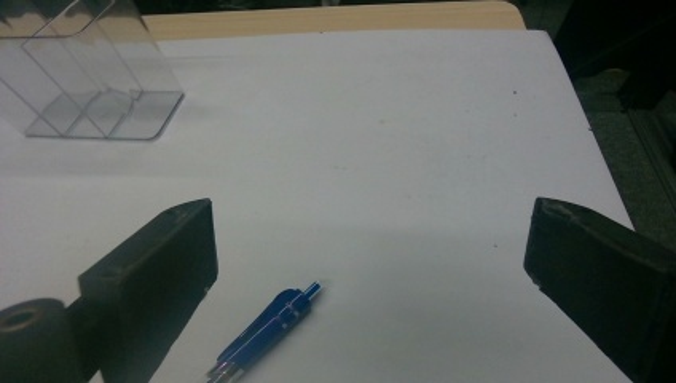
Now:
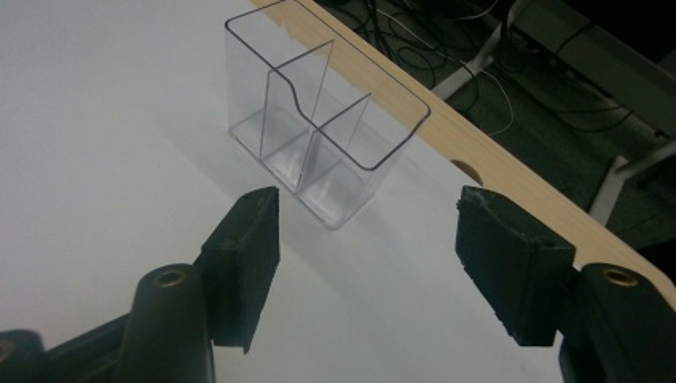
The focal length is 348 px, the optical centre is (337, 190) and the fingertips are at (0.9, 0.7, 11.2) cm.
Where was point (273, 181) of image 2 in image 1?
[86, 143]
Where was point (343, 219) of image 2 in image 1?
[159, 127]
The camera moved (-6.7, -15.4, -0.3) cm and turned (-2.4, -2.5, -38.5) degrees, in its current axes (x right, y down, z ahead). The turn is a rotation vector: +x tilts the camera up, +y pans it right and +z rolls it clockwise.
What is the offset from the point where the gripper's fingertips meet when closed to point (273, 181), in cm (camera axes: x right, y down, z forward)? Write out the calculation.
Match in image 1: (86, 143)
Lens distortion: small
Without the rotation = (86, 143) rotated by (2.4, 2.5, 38.5) degrees = (190, -10)
Parallax in y = -10 - 181 = -191 px
Pixels from centre = -10 - 190 = -200 px
Depth = (focal length * move down - pixels from centre * move ahead) / parallax = (348 * (-15.4) - (-200) * (-0.3)) / (-191) = (-5359.2 - 60) / (-191) = -5419.2 / (-191) = 28.4 cm
Right of the camera = (x - centre x) * depth / focal length = (273 - 337) * 28.4 / 348 = -5.2 cm
Down from the camera = (y - centre y) * depth / focal length = (181 - 190) * 28.4 / 348 = -0.7 cm
From the fingertips = (right, down, depth) - fingertips = (-5.2, -0.7, 28.4) - (0.9, 0.7, 11.2) = (-6.1, -1.4, 17.2) cm
Between the fingers? no
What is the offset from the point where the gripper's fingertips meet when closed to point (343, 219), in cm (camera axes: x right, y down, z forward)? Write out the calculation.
Match in image 1: (159, 127)
Lens distortion: small
Without the rotation = (159, 127) rotated by (2.4, 2.5, 38.5) degrees = (256, 22)
Parallax in y = 22 - 219 = -197 px
Pixels from centre = 22 - 190 = -168 px
Depth = (focal length * move down - pixels from centre * move ahead) / parallax = (348 * (-15.4) - (-168) * (-0.3)) / (-197) = (-5359.2 - 50.4) / (-197) = -5409.6 / (-197) = 27.5 cm
Right of the camera = (x - centre x) * depth / focal length = (343 - 337) * 27.5 / 348 = 0.5 cm
Down from the camera = (y - centre y) * depth / focal length = (219 - 190) * 27.5 / 348 = 2.3 cm
From the fingertips = (right, down, depth) - fingertips = (0.5, 2.3, 27.5) - (0.9, 0.7, 11.2) = (-0.4, 1.6, 16.3) cm
Between the fingers? no
